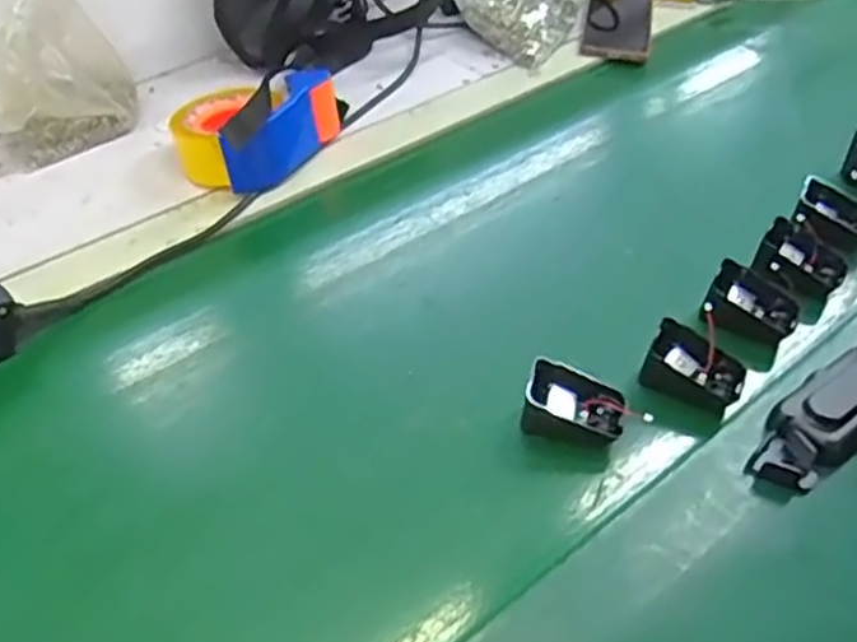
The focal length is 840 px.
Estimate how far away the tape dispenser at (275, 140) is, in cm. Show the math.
Edge pixels: (179, 158), (341, 113)
Physical size ≈ 15.8 cm
Size in the image = √((341 − 179)² + (158 − 113)²) = 168 px
Distance = focal length × physical size ÷ size in the image = 840 × 15.8 ÷ 168 = 79.0 cm
